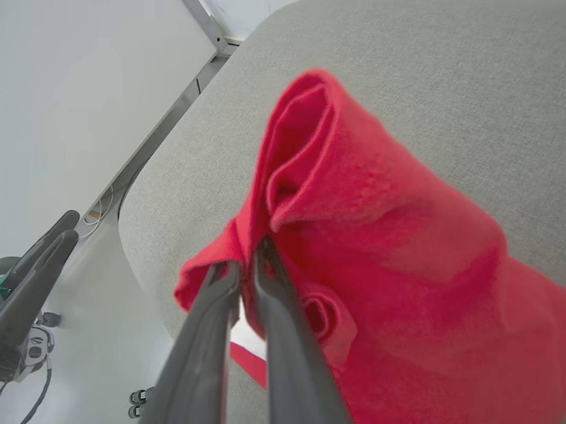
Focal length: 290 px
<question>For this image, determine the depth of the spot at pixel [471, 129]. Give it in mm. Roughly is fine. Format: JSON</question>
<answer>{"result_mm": 227}</answer>
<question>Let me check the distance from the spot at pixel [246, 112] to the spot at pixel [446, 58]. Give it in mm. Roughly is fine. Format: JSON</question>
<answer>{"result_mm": 216}</answer>
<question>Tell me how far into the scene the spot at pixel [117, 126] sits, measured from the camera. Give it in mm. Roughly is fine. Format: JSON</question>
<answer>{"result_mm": 828}</answer>
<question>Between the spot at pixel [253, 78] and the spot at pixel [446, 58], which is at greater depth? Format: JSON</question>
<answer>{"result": "spot at pixel [253, 78]"}</answer>
